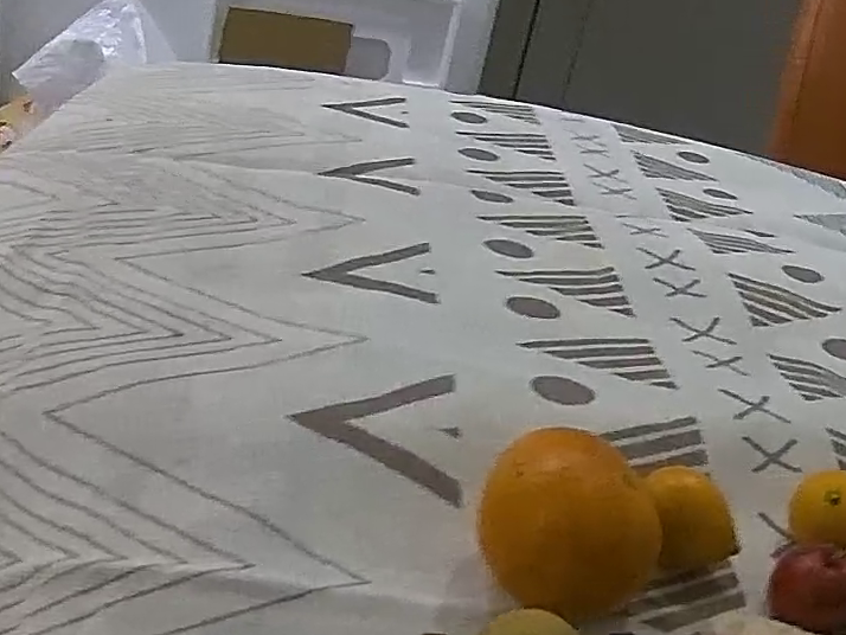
Would cropping away the left half of this picture keep the large orange near (565, 518) in view?
yes

On which side should I place a label so it stays clear of the large orange near (565, 518), left or right?
left

